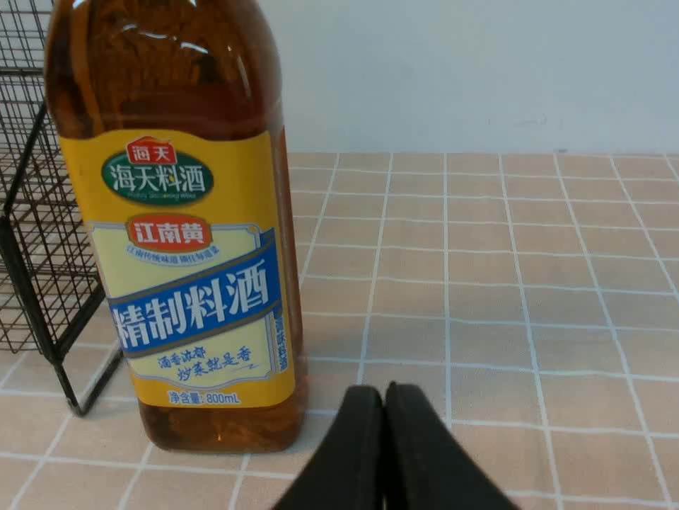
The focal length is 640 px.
farther from camera: the amber bottle near <179, 234> or the surface at <209, 448>? -> The surface at <209, 448> is the more distant one.
camera to the surface at <14, 258> distance pls
In cm, please. Roughly is fine. -> 28 cm, roughly.
Is the surface at <467, 289> nearer the camera than the surface at <97, 180> is? -> nope
